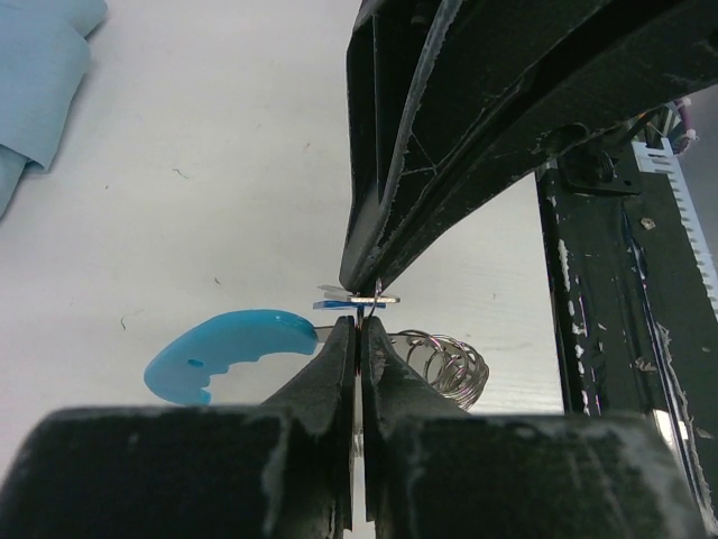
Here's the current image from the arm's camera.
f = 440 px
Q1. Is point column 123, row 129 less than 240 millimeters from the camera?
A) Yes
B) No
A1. B) No

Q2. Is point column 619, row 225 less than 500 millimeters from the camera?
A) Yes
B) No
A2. A) Yes

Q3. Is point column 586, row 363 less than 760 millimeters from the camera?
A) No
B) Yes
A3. B) Yes

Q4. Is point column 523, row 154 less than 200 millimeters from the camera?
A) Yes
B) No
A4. A) Yes

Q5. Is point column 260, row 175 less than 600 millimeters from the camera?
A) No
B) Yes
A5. B) Yes

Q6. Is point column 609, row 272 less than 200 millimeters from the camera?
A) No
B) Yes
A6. A) No

